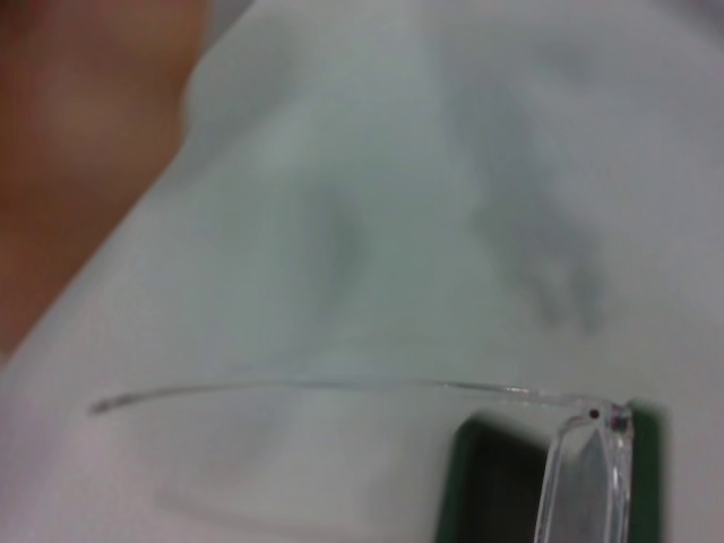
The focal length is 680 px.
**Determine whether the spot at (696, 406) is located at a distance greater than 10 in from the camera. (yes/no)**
Yes.

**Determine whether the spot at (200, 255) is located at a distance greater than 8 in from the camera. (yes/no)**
Yes.

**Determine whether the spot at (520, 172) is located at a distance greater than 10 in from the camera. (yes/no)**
Yes.

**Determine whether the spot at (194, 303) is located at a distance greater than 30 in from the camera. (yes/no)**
No.

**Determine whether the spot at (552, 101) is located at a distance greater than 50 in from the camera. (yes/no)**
No.

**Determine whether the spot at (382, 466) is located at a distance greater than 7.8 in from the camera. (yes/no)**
Yes.

